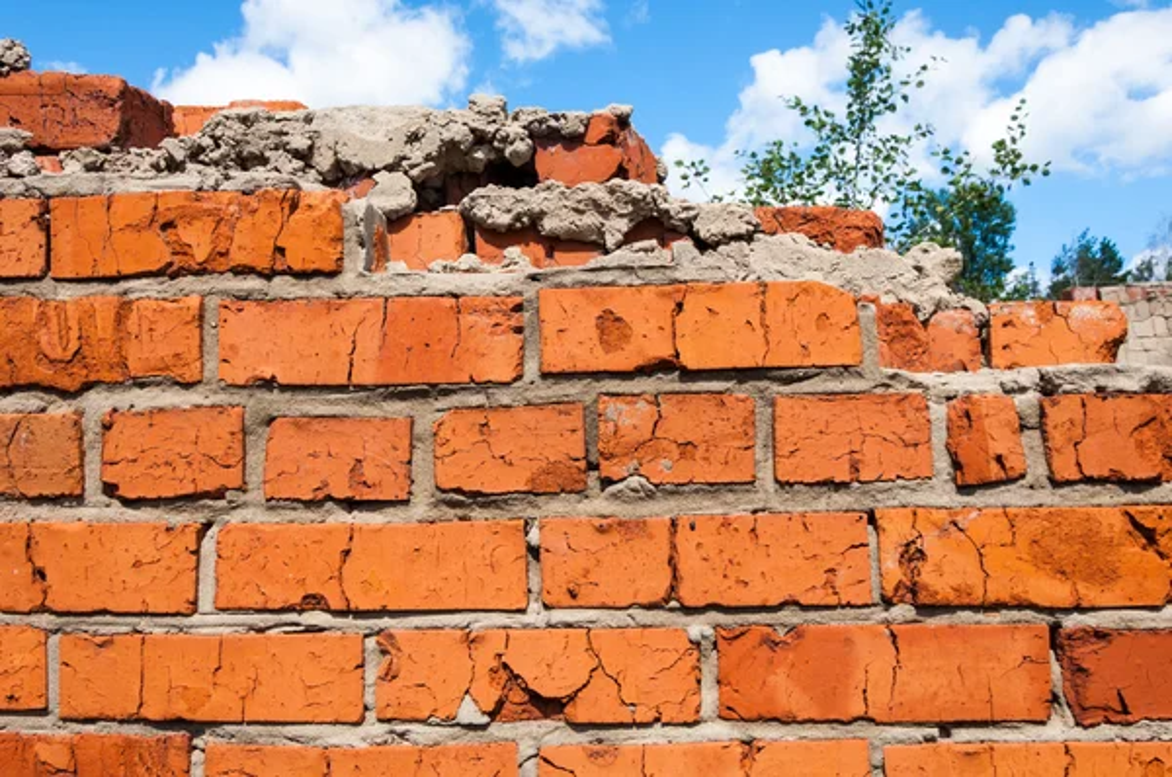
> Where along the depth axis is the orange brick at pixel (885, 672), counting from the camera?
97.8 cm
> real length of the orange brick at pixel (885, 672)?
24.8 cm
